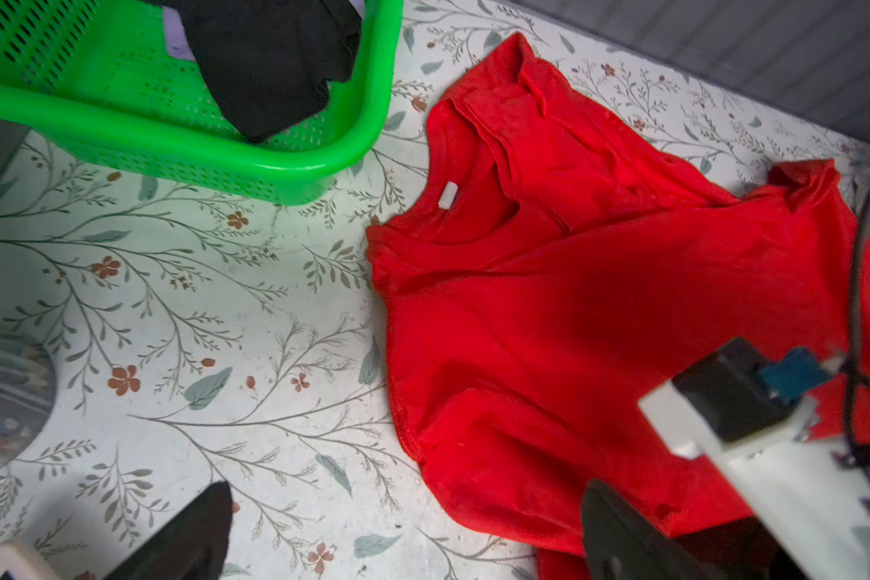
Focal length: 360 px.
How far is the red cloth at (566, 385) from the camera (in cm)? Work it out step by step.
Actual size ≈ 37.0 cm
Endpoints: (505, 537), (662, 153)
Size in the image = √((662 - 505)² + (537 - 153)²) = 415 px
Distance = focal length · actual size / size in the image = 360 · 37.0 / 415 = 32.1 cm
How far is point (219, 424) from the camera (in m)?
0.235
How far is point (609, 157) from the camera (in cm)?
36.7
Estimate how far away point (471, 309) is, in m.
0.291
